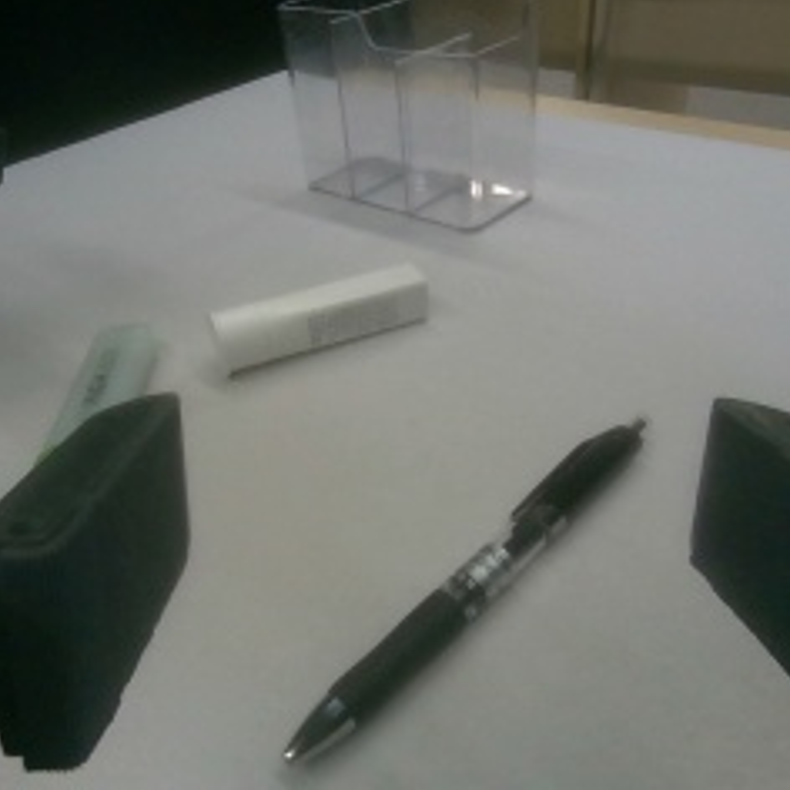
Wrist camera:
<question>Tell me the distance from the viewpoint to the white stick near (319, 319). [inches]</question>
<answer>11 inches</answer>
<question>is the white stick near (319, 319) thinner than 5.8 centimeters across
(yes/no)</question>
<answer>yes</answer>
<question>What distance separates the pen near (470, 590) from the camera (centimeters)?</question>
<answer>19 centimeters</answer>
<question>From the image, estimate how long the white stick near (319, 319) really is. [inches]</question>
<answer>3 inches</answer>
